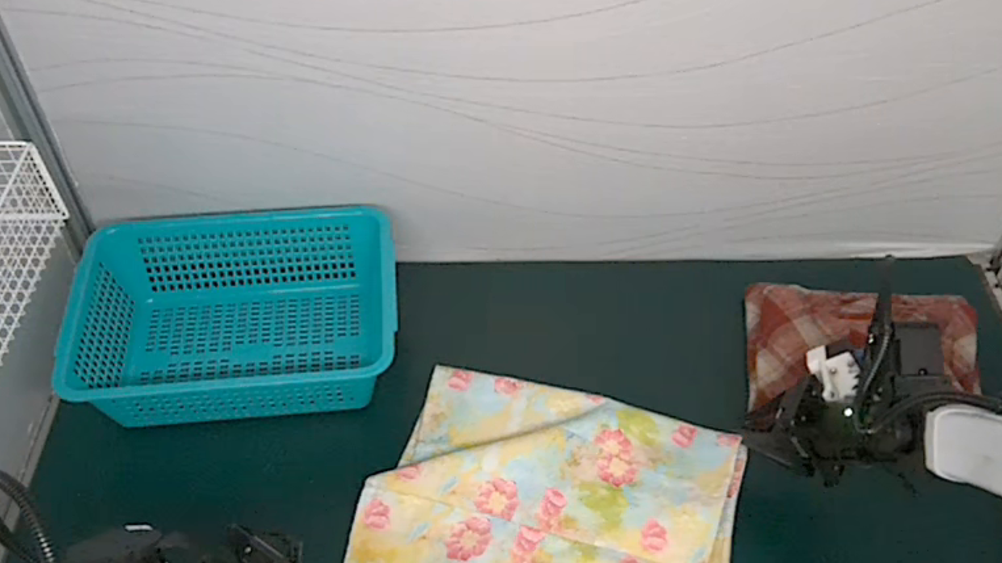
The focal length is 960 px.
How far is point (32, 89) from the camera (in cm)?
105.9
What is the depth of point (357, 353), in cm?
114.8
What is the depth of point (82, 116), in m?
1.089
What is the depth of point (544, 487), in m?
0.992
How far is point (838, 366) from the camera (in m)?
0.976
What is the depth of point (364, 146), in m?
1.126
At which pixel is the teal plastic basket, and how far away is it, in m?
(281, 314), 1.188 m
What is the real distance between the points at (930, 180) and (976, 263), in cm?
15.5
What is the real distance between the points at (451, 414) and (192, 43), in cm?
48.5
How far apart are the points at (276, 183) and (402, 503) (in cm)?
45.1
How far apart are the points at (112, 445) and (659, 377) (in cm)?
62.4
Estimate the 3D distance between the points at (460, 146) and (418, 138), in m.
0.050
